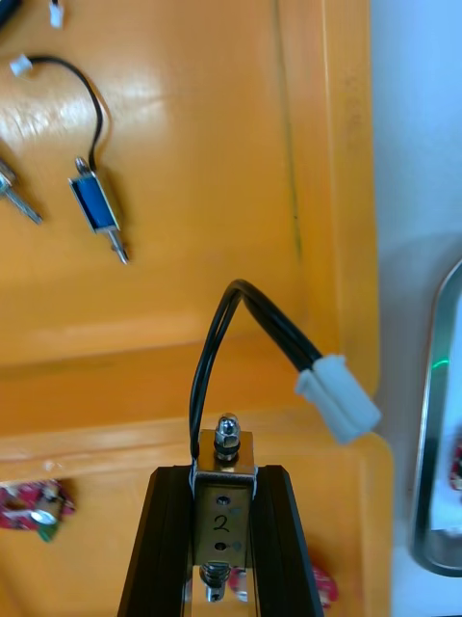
<question>How far does the spot at (x=307, y=156) lie from the point of view of this shot?</question>
<answer>6.6 in</answer>
<question>Which is nearer in depth, the spot at (x=225, y=183) or the spot at (x=370, y=289)?</question>
<answer>the spot at (x=370, y=289)</answer>
<question>please estimate depth for the spot at (x=242, y=93)</question>
<answer>7.2 in</answer>
<question>What's the distance from my viewpoint to the spot at (x=97, y=246)?</question>
<answer>8.5 in</answer>
<question>Say whether the spot at (x=363, y=31) is located less than 10 in from the camera that shot this. Return a boolean.</question>
<answer>true</answer>
<question>is the camera less than 4 in away from the spot at (x=295, y=299)
Return a boolean.</question>
<answer>false</answer>
<question>What distance is there between the spot at (x=97, y=246) and the spot at (x=225, y=183)?</question>
<answer>3.2 in</answer>
